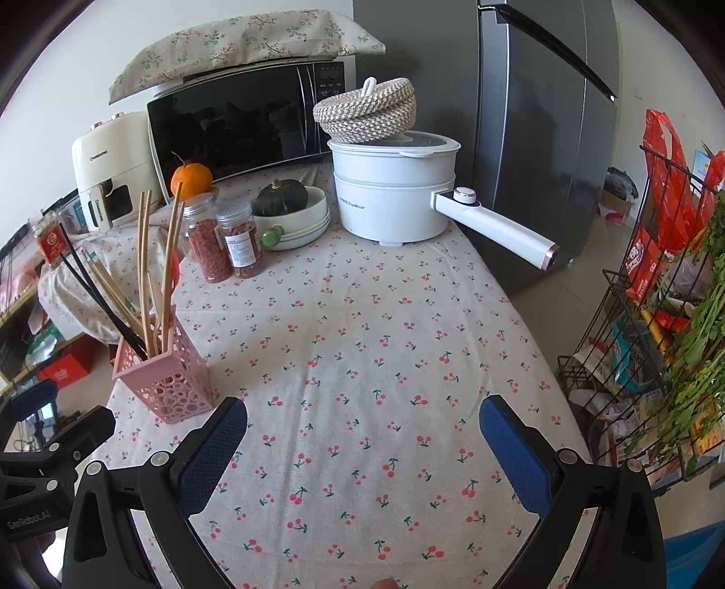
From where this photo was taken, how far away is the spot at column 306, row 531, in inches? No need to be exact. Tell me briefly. 7 inches from the camera.
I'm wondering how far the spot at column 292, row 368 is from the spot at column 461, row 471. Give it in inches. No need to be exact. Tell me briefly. Estimated: 8 inches.
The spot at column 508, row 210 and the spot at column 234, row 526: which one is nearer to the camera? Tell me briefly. The spot at column 234, row 526 is nearer.
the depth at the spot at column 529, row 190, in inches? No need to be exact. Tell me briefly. I'd say 21 inches.
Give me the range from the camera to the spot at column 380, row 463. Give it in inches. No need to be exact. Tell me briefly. Depth: 9 inches.
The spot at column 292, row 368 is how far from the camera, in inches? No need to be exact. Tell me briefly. About 12 inches.
